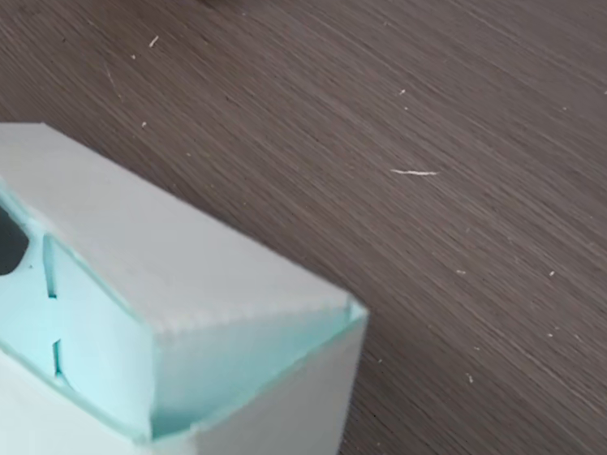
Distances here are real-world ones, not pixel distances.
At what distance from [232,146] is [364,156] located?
0.248ft

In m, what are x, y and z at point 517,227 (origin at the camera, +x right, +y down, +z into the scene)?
(0.105, 0.003, 0.322)

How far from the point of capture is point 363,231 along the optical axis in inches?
12.24

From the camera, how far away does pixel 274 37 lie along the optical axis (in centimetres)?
38.5

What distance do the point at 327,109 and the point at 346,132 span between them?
2.0 cm

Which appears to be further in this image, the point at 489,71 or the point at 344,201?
the point at 489,71

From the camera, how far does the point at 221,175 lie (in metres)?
0.322

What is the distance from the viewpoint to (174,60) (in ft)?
1.210

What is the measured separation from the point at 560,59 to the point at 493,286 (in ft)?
0.519

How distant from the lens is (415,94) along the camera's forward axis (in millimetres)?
367

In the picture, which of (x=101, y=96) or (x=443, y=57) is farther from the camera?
(x=443, y=57)

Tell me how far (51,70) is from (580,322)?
335 mm

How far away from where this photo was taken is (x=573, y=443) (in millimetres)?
262

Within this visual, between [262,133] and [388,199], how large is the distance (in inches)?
3.23

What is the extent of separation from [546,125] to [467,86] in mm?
48

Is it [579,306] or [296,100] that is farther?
[296,100]

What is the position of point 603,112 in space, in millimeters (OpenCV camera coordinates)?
(160, -55, 371)

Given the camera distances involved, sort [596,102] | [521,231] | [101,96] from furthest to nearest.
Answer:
1. [596,102]
2. [101,96]
3. [521,231]

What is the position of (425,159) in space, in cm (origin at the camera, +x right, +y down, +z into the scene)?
(6.3, -3.3, 34.1)

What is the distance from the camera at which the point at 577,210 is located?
33.1 cm

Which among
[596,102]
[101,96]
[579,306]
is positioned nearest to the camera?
[579,306]

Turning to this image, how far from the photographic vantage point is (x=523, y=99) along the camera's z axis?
371 millimetres

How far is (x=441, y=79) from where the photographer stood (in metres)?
0.375
